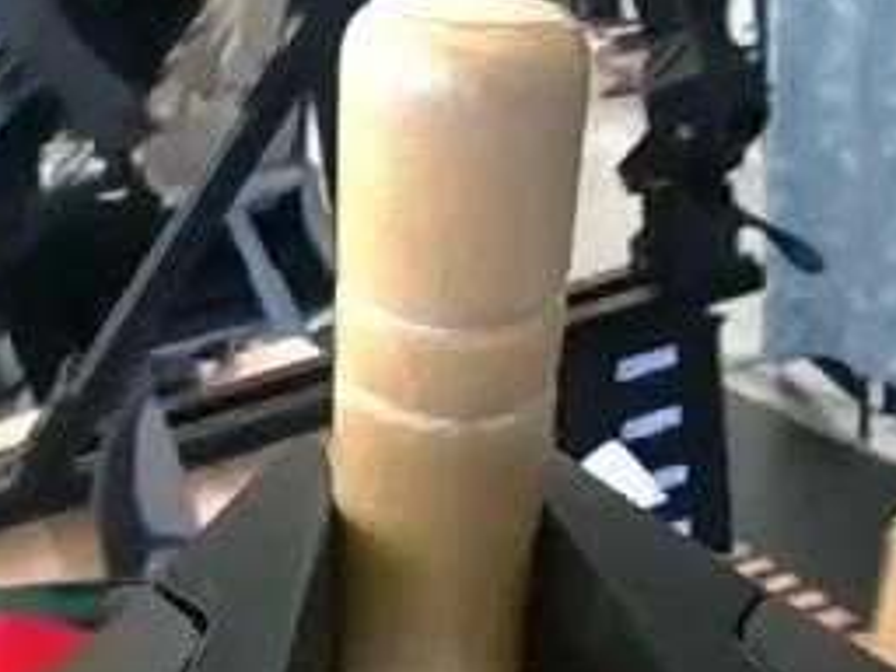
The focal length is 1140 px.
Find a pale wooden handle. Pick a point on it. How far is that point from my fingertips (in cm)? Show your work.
Where the fingertips would meet: at (431, 519), depth ≈ 11.0 cm
Pale wooden handle: at (463, 61), depth ≈ 7.7 cm
Ahead = object depth - fingertip depth = 7.7 - 11.0 = -3.3 cm
Right of the fingertips ≈ -0.1 cm
Down from the fingertips ≈ -3.7 cm
Distance = sqrt(ahead^2 + right^2 + down^2) = sqrt((-3.3)^2 + (-0.1)^2 + (-3.7)^2) = 5.0 cm
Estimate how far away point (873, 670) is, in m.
0.065
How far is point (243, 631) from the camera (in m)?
0.069
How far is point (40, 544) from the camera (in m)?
0.620
